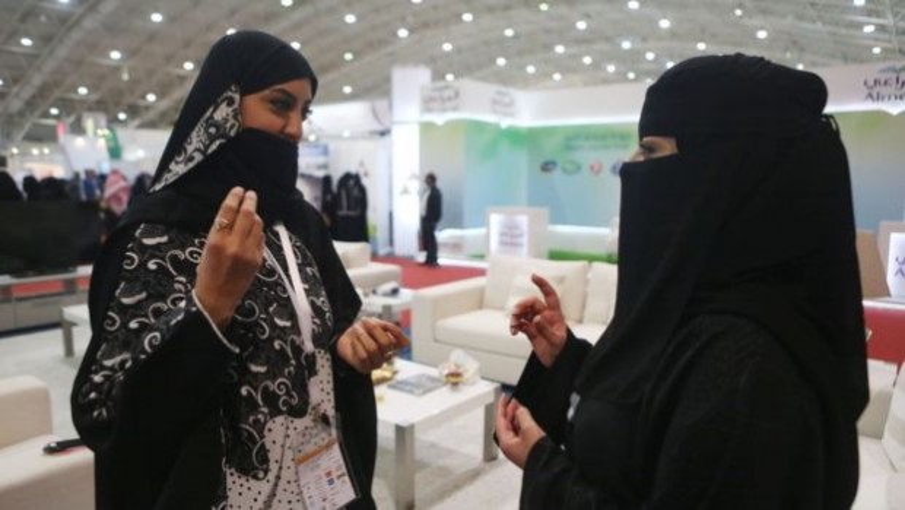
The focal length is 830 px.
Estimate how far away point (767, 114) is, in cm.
131.3
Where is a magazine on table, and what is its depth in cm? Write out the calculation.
Position in the image: (416, 383)
Edge pixels: (387, 385), (443, 382)
Size in the image = sqrt((443 - 387)^2 + (385 - 382)^2) = 56 px
True size ≈ 23.0 cm
Distance from the camera = focal length * true size / size in the image = 830 * 23.0 / 56 = 340.9 cm
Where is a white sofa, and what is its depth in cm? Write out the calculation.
Position in the image: (491, 316)
Edge pixels: (412, 335), (615, 284)
Size in the image = sqrt((615 - 412)^2 + (335 - 284)^2) = 209 px
True size ≈ 112.7 cm
Distance from the camera = focal length * true size / size in the image = 830 * 112.7 / 209 = 447.6 cm
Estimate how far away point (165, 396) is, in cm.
138.2
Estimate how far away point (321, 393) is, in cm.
164.7
